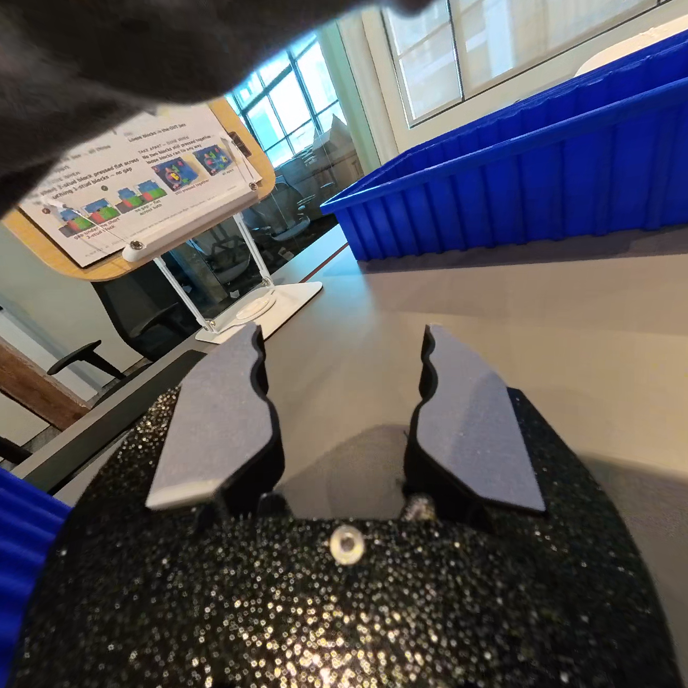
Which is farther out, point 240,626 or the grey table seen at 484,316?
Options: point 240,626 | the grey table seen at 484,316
the grey table seen at 484,316
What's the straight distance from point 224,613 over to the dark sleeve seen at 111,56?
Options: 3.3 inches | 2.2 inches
3.3 inches
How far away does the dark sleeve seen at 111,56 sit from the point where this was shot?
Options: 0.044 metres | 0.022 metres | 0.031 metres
0.044 metres
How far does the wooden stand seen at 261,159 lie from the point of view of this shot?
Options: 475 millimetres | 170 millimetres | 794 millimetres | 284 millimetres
475 millimetres
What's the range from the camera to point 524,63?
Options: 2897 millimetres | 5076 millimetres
2897 millimetres
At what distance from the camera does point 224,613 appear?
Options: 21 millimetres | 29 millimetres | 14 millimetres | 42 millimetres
42 millimetres
